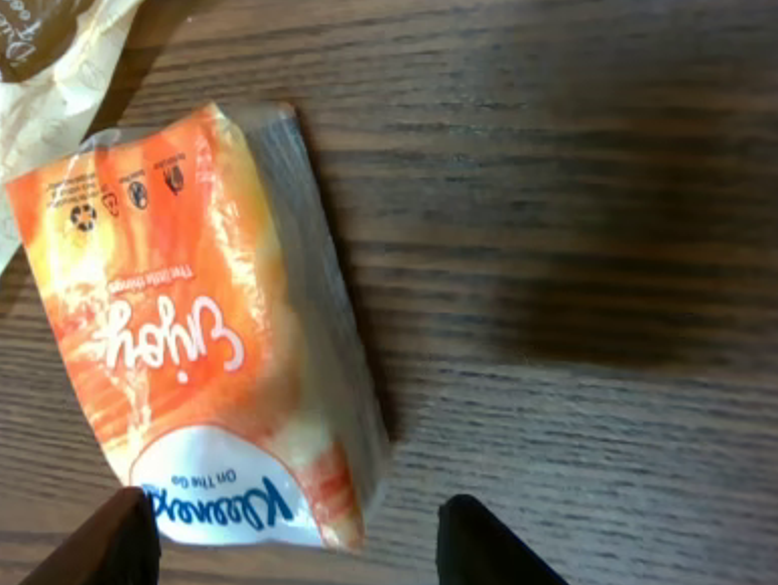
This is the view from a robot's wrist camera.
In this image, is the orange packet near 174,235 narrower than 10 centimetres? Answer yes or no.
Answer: Yes
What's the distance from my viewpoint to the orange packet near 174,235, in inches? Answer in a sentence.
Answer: The orange packet near 174,235 sits 4 inches from the camera.
